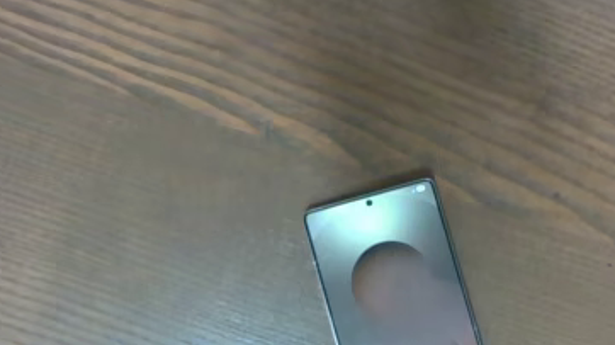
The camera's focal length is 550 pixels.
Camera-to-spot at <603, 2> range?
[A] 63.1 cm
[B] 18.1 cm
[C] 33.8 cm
C
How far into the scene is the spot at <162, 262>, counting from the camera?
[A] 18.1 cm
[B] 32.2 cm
B
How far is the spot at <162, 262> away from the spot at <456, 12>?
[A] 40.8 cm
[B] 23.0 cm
B
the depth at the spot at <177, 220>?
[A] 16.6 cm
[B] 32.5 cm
B
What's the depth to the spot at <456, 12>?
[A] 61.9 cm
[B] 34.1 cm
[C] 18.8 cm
B
